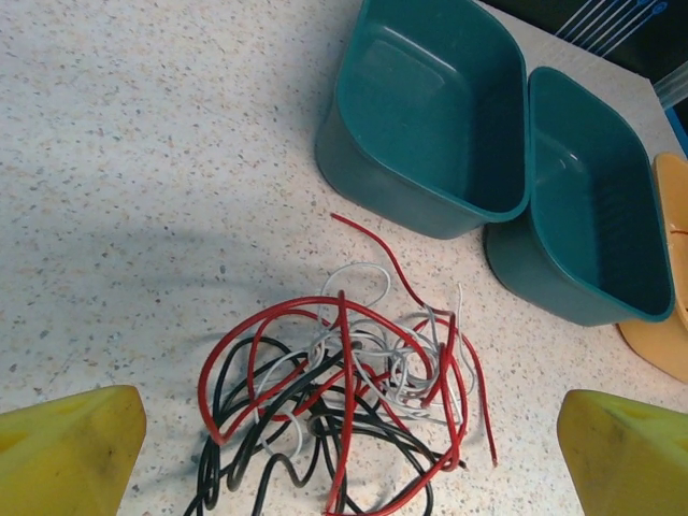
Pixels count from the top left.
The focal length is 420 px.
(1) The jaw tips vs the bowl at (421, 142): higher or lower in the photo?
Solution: lower
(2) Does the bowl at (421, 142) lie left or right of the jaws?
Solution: right
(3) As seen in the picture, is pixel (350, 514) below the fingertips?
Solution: yes
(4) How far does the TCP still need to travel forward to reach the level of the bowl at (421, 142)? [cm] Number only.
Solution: 31.8
